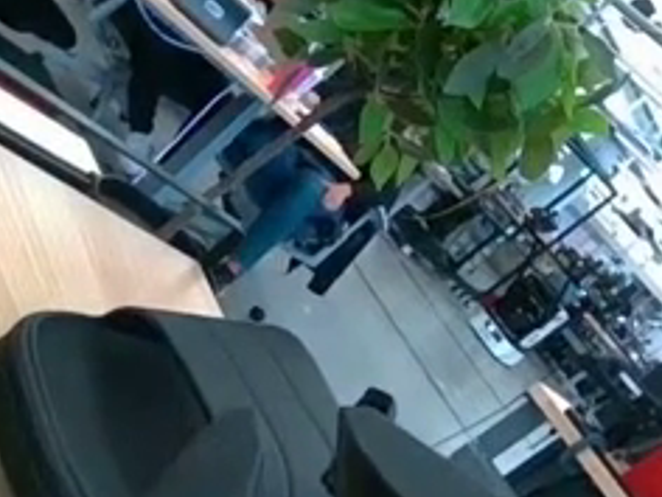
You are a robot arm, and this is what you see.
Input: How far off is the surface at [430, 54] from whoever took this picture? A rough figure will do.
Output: 51 cm
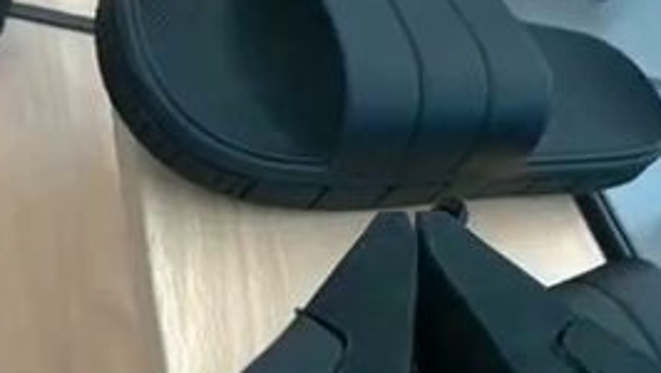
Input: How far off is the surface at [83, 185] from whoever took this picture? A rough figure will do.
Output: 39 cm
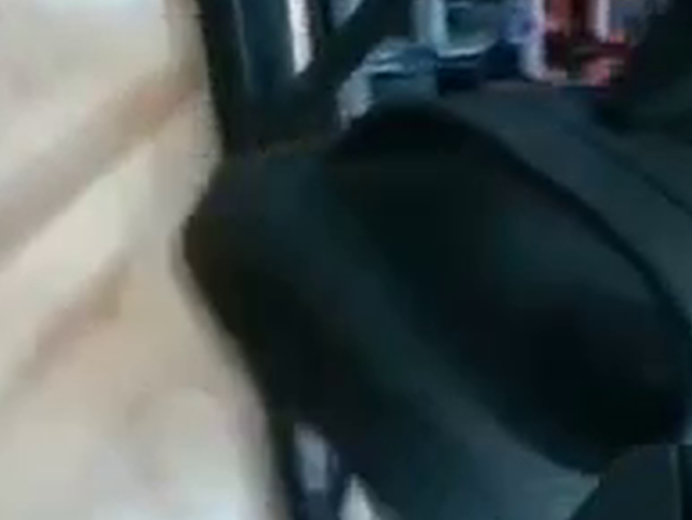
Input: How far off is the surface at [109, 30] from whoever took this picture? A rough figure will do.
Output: 49 cm
